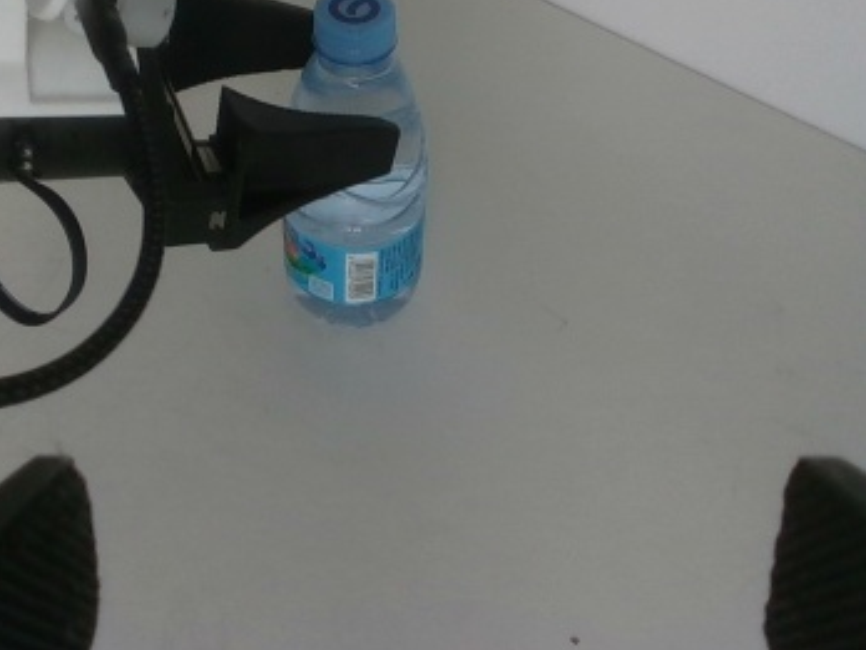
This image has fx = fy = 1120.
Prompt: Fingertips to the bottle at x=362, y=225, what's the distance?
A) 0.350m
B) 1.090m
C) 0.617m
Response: A)

